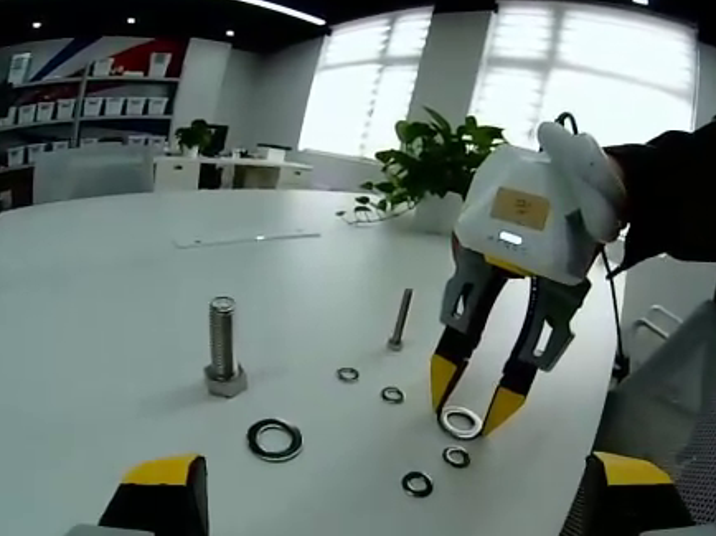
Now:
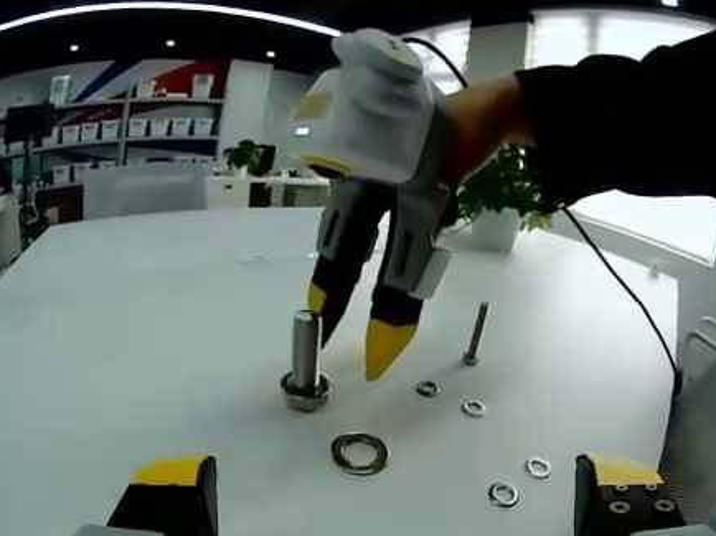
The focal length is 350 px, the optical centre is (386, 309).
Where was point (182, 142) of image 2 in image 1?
[135, 122]
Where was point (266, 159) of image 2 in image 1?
[218, 139]
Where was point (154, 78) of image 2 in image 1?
[112, 56]
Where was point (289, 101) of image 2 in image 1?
[245, 81]
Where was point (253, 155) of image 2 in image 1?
[205, 135]
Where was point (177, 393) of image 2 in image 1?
[108, 381]
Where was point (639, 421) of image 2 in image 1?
[571, 410]
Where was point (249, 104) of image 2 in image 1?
[205, 83]
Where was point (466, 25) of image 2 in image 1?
[428, 11]
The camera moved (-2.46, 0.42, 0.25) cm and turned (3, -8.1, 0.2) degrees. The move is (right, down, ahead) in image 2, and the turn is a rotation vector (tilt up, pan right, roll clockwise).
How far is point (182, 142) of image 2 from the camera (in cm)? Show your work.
In image 1: (135, 122)
Lens distortion: too large to triangulate
Depth ≈ 410.3 cm
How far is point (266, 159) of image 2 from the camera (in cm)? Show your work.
In image 1: (218, 139)
Lens distortion: too large to triangulate
Depth ≈ 308.3 cm
